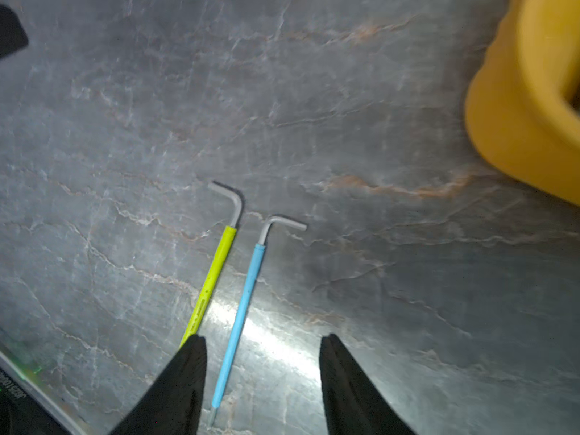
1. Teleop check — nudging the hand 0.04 m forward, would it still be short of the sky-blue hex key at (242, 301)? (Y/N)
Y
2. Along the line the hand is pointing, how far ahead of the fingertips does the yellow storage box at (513, 123) lie? I need it in m. Just the number.
0.043
3. Tell me whether the lime hex key at (212, 286) sits left of the fingers. (Y/N)
Y
4. Is the gripper lined up with the sky-blue hex key at (242, 301) to within 0.02 m? (Y/N)
N
5. left or right of the jaws: the yellow storage box at (513, 123)
right
